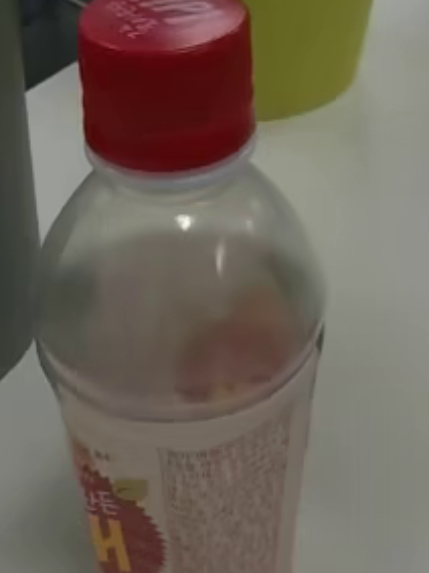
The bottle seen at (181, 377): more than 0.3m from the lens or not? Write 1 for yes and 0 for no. 0
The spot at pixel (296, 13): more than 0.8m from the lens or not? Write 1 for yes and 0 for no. 0
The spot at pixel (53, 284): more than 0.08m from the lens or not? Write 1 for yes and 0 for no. 1
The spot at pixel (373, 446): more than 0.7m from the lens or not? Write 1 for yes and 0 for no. 0
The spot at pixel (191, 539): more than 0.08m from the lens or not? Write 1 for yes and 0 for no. 1
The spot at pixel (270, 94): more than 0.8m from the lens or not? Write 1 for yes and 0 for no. 0
